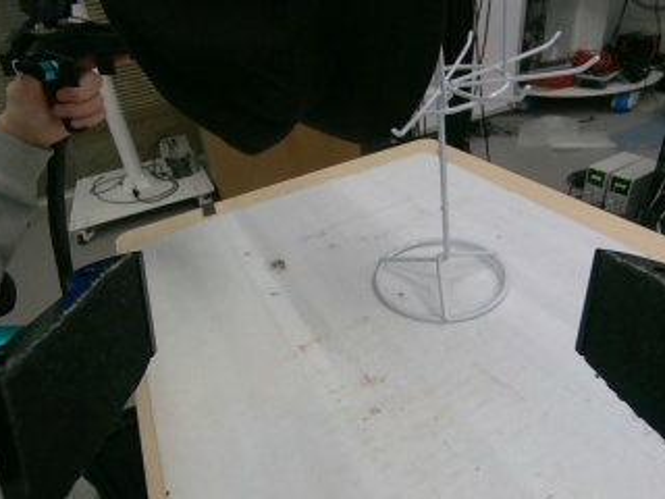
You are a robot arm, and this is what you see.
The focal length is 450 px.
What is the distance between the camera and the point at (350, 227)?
60.0cm
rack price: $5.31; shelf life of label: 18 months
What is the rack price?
The rack price is $5.31.
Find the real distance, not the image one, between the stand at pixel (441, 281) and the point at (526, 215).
19.6cm
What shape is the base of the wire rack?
The base is a round ring.
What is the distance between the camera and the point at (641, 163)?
179.4cm
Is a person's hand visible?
Yes, at the upper left.
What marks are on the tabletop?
The white tabletop has scattered dark specks and brownish smudges.
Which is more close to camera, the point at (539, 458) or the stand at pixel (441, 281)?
the point at (539, 458)
